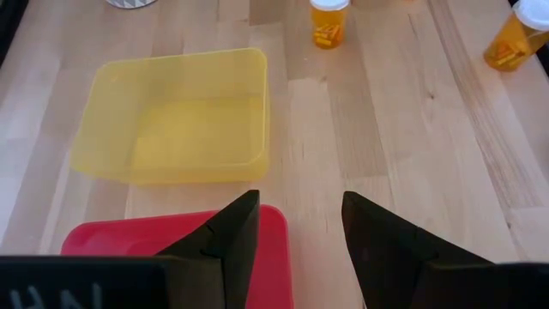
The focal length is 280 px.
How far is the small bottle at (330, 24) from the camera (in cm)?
32.5
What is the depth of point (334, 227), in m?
0.267
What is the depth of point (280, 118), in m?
0.321
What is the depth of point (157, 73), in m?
0.304
